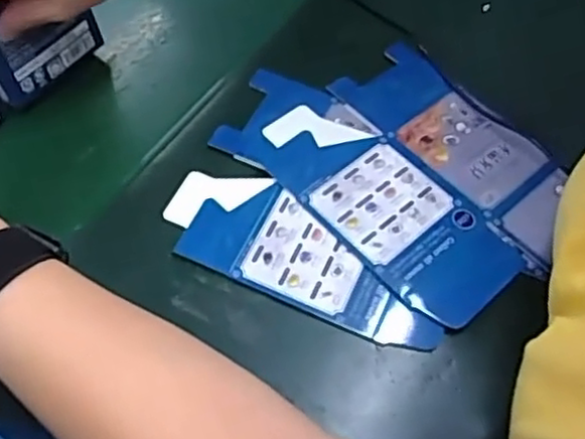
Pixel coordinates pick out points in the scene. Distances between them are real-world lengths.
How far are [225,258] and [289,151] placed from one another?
0.287 feet

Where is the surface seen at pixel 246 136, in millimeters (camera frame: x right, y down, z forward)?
(-31, -55, 466)

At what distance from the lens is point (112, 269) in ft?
1.363

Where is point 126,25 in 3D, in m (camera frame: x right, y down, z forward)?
(-0.121, -0.141, 0.509)

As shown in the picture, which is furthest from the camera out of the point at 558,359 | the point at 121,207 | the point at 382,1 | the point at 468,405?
the point at 382,1

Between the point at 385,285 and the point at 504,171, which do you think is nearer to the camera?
the point at 385,285

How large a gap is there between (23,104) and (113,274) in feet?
0.477

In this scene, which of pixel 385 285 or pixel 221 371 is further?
pixel 385 285

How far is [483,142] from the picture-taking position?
1.562ft

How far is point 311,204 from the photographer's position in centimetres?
44.1

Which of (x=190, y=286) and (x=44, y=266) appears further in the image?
(x=190, y=286)

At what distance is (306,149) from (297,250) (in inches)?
2.95

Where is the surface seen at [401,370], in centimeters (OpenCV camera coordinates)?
(6.1, 8.4, 39.4)

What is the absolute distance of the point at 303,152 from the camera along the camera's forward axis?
1.512 feet

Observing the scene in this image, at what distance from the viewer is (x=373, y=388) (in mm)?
389

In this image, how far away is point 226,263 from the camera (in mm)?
419

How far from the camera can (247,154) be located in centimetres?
46.0

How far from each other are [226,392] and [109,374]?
0.158 feet

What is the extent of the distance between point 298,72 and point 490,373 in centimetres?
24.4

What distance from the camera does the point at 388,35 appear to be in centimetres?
52.3

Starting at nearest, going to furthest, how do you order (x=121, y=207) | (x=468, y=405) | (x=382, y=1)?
(x=468, y=405) < (x=121, y=207) < (x=382, y=1)

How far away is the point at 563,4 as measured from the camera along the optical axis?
1.763 ft

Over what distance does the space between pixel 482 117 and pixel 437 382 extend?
196 millimetres
